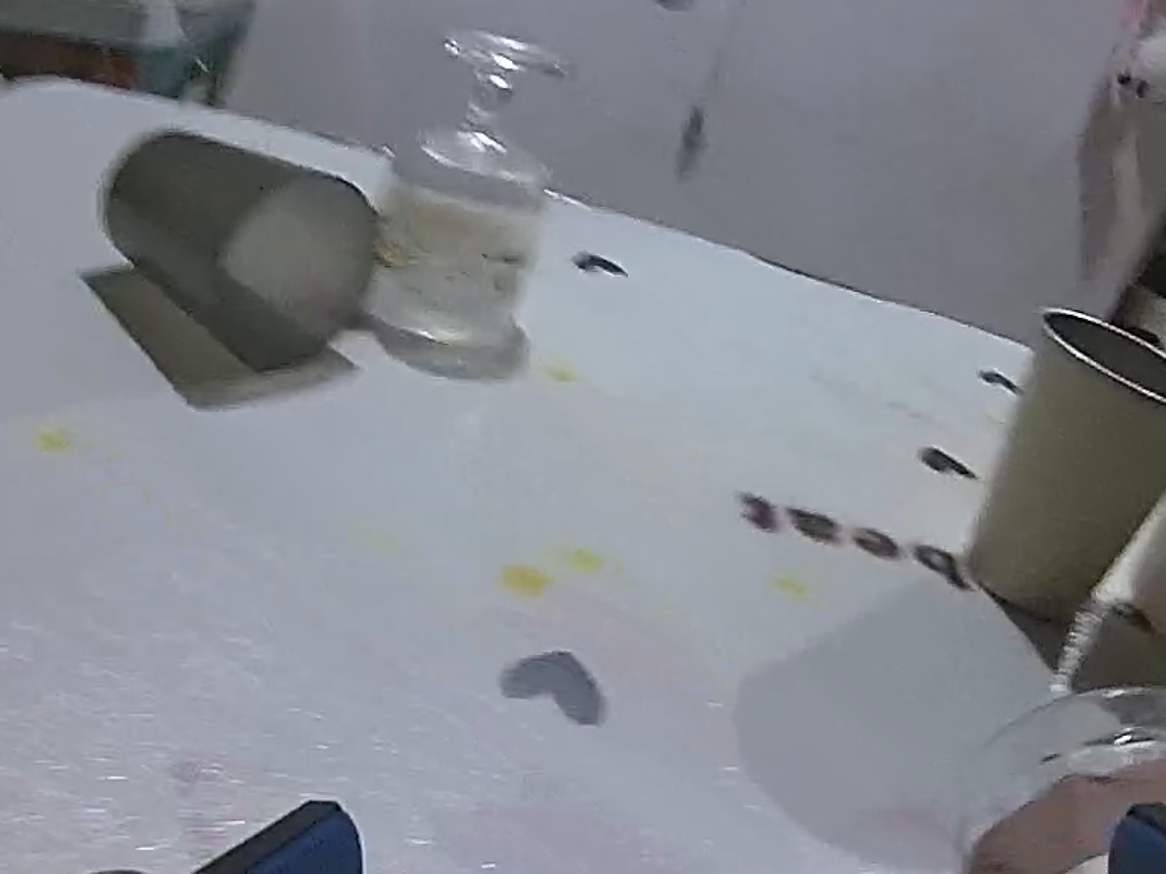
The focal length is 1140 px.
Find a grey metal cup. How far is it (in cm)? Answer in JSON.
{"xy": [1113, 417], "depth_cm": 38.1}
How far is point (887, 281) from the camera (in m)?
1.349
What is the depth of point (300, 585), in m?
0.298
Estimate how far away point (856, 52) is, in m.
1.203
